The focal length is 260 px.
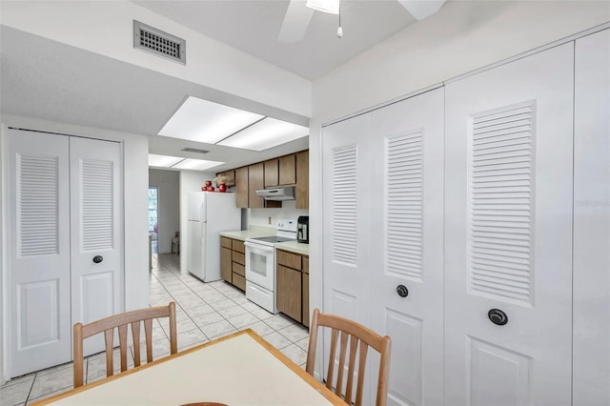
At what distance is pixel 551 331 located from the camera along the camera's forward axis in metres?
1.01

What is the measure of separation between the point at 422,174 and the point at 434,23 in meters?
0.78

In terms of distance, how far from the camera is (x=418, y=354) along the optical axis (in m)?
1.43

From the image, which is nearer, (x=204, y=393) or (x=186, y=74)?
(x=204, y=393)

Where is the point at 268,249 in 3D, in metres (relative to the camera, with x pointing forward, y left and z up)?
(3.34, 0.48, -0.60)

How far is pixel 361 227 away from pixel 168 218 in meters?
7.24

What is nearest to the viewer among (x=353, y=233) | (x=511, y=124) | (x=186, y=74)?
(x=511, y=124)

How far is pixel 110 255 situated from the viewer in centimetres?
239

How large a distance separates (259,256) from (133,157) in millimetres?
1876

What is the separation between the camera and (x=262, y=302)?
3.42 m

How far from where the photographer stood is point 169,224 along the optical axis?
7496 mm

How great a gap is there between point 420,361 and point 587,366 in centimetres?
68

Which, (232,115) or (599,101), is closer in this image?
(599,101)

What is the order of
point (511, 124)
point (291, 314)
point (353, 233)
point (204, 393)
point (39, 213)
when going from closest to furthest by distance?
point (204, 393) → point (511, 124) → point (353, 233) → point (39, 213) → point (291, 314)

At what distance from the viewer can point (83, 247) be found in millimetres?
2271

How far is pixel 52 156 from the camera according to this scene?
2135mm

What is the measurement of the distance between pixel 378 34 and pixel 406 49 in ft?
0.62

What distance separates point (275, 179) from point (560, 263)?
3108 mm

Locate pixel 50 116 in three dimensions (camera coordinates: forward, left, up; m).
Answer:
(2.01, 1.99, 0.68)

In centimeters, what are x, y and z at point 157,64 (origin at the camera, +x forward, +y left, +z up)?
(132, 75, 71)

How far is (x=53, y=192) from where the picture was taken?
7.05ft

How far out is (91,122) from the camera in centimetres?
215
